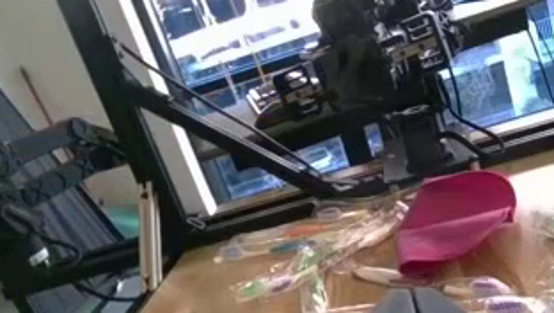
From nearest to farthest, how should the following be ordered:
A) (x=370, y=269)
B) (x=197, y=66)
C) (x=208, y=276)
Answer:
1. (x=370, y=269)
2. (x=208, y=276)
3. (x=197, y=66)

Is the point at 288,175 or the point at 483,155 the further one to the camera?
the point at 288,175

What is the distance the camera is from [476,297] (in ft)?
1.40

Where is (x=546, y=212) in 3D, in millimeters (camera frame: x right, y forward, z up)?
(255, 515, -52)

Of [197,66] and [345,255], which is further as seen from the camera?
[197,66]

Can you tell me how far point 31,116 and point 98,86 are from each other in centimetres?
314.8

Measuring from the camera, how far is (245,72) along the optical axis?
12.395 feet

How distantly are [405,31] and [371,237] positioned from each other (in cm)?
21.6

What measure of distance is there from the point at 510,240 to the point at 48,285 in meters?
0.67

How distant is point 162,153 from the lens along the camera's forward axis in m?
0.80

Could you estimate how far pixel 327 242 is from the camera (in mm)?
637

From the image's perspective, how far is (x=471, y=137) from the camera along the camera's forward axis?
2.511 feet

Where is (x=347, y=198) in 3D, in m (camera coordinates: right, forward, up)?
(0.093, 0.748, -0.055)

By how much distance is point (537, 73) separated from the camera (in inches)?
134.70

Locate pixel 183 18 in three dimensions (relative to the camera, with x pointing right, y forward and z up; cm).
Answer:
(-55.5, 382.3, 84.5)

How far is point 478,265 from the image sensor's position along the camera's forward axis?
19.06 inches

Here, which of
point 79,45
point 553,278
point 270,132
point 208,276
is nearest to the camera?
point 553,278

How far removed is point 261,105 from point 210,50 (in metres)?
2.58

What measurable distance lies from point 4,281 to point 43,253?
0.243ft

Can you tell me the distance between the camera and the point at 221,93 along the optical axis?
3.84 metres

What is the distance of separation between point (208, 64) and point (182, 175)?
9.964 feet

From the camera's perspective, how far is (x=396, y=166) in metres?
0.76
